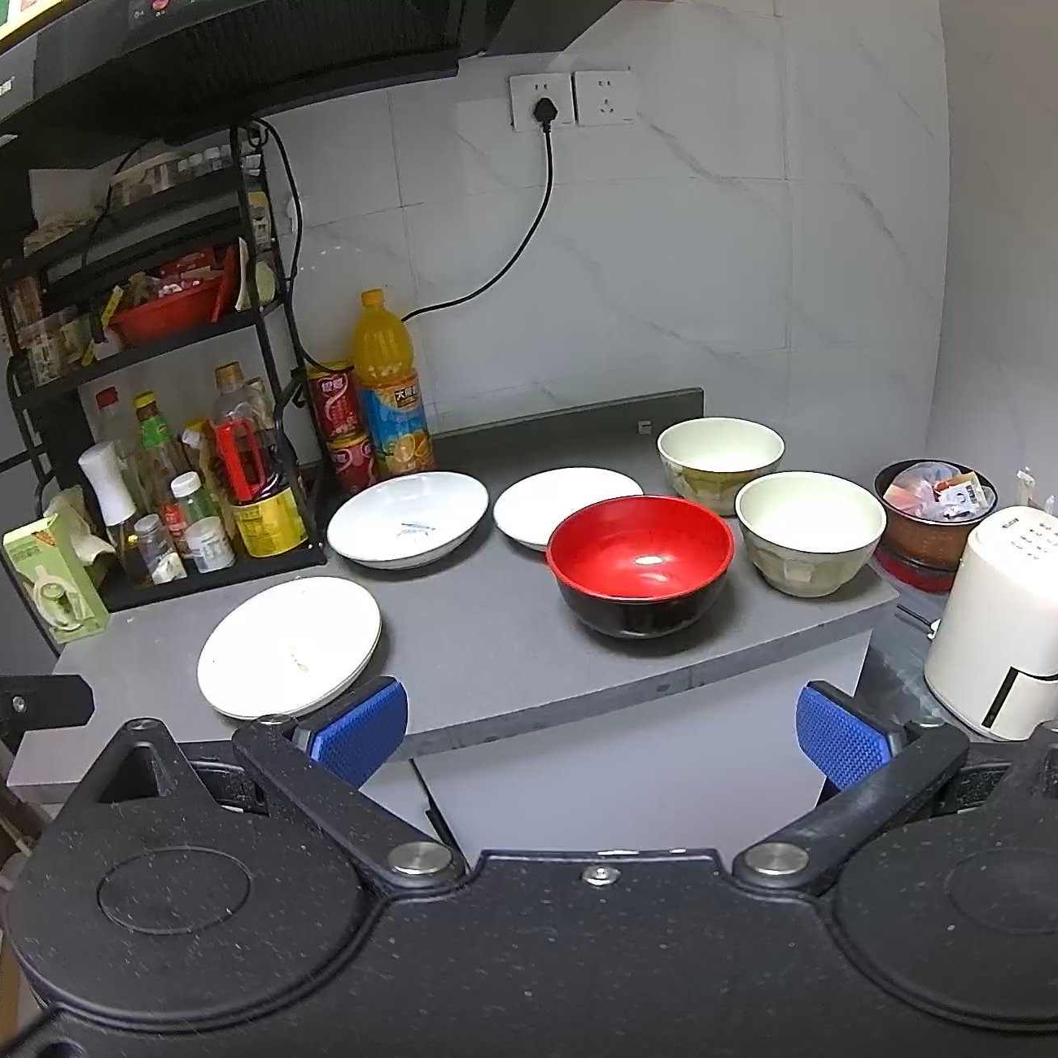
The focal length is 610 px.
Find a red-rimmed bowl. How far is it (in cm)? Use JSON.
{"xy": [640, 567], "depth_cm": 58.2}
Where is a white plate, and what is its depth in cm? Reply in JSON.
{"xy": [300, 640], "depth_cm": 54.4}
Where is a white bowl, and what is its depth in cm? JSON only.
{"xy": [811, 531], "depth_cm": 61.0}
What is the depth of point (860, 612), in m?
0.54
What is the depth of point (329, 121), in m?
0.58
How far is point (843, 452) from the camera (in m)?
1.08
